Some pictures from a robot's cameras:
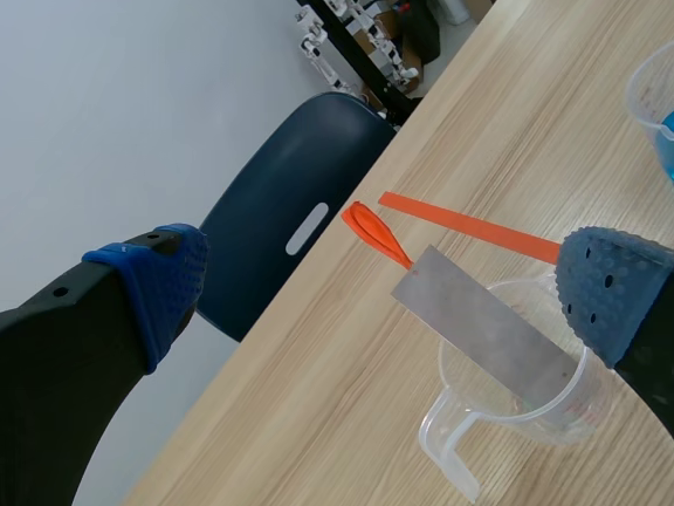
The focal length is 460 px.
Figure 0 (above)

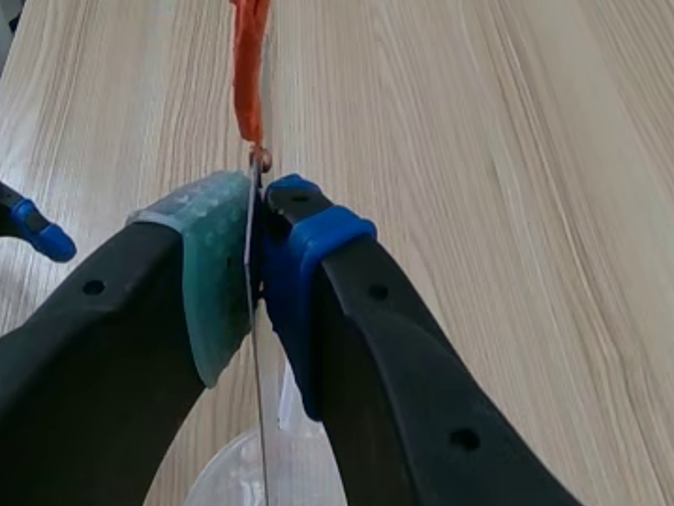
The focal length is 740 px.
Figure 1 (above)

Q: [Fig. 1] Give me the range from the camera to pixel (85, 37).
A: 56.0 cm
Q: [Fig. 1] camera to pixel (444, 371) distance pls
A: 7.5 cm
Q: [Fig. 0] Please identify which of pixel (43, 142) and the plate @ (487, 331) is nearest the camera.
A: the plate @ (487, 331)
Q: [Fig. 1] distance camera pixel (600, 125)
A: 51.2 cm
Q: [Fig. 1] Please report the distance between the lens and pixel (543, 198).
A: 47.2 cm
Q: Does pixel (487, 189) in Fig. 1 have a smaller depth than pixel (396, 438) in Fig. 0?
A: no
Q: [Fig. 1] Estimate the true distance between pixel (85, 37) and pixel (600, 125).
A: 39.3 cm
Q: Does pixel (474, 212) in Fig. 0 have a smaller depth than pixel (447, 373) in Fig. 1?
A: no
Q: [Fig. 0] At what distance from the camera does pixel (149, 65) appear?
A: 128.2 cm
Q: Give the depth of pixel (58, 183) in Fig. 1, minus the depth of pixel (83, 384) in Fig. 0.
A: 39.4 cm
